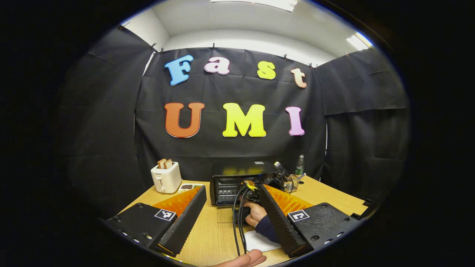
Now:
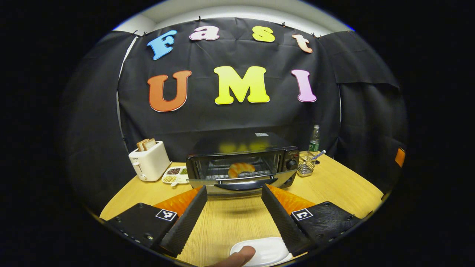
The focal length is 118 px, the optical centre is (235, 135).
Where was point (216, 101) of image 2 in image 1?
[224, 134]
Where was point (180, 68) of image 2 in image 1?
[195, 99]
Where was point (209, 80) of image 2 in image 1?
[219, 114]
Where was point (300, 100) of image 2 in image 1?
[291, 134]
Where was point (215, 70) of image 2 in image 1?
[224, 106]
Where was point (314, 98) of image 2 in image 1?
[302, 132]
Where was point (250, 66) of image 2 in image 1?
[253, 104]
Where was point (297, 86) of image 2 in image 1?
[289, 122]
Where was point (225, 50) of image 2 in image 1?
[233, 87]
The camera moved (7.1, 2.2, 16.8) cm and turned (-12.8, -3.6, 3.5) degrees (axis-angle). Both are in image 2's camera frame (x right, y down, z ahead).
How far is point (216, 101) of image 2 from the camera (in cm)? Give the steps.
Match in image 1: (224, 134)
Lens distortion: too large to triangulate
Depth ≈ 63.4 cm
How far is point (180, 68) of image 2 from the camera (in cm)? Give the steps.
Match in image 1: (195, 99)
Lens distortion: too large to triangulate
Depth ≈ 55.9 cm
